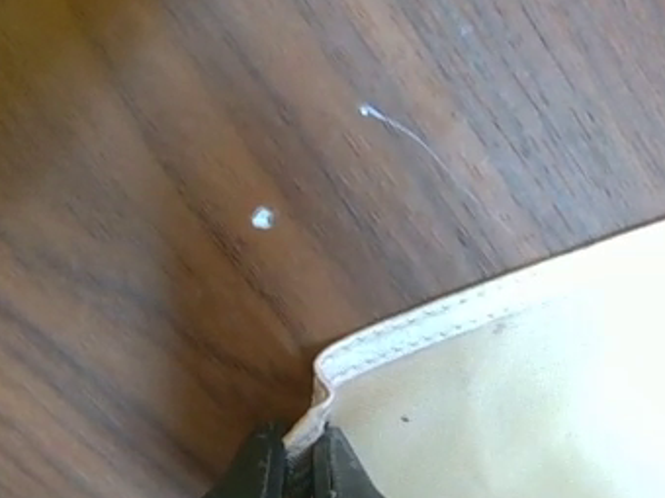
depth of the spot at pixel (282,86)	13.2 cm
depth to the spot at pixel (624,112)	13.6 cm
viewer distance to the spot at pixel (233,274)	14.0 cm
range to the spot at pixel (458,422)	14.8 cm
spatial distance the spot at pixel (624,112) to the spot at pixel (482,477)	7.3 cm
the spot at pixel (233,274) ↔ the spot at pixel (341,98) distance	3.6 cm
Euclidean distance the spot at pixel (458,422) to the spot at pixel (276,149)	6.3 cm
